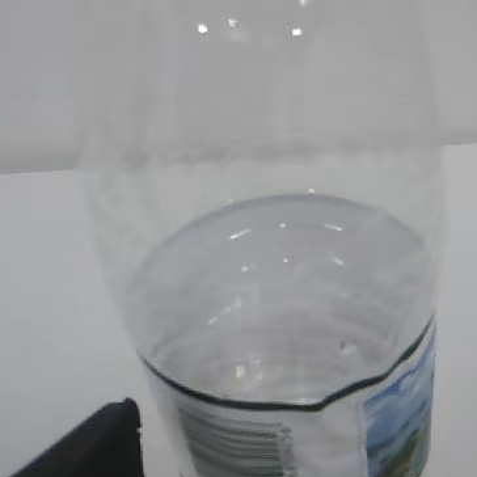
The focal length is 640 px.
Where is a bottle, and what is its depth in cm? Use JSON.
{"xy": [265, 167], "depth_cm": 40.3}
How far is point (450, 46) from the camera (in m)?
0.391
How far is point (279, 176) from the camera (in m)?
0.393
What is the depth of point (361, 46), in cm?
38.7
